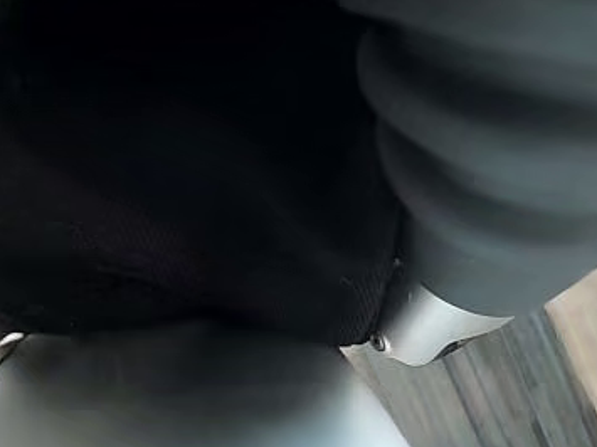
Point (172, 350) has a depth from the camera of 3 in.
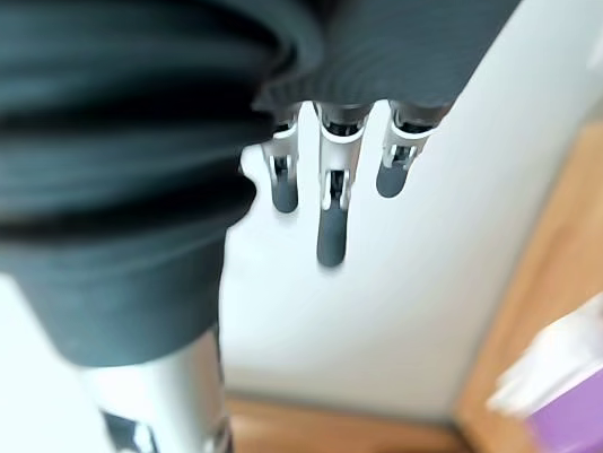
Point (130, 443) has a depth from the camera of 3 in.
